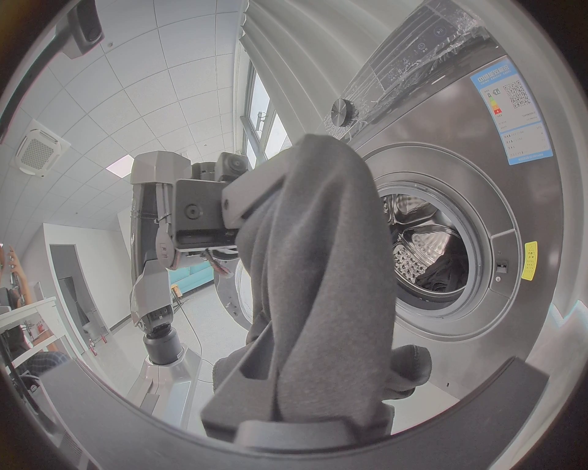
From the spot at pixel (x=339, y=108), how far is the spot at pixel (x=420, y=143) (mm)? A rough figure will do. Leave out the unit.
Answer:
176
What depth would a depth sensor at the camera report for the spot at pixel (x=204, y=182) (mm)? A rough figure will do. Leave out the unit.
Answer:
106
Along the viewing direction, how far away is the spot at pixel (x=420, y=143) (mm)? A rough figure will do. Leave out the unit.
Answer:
176
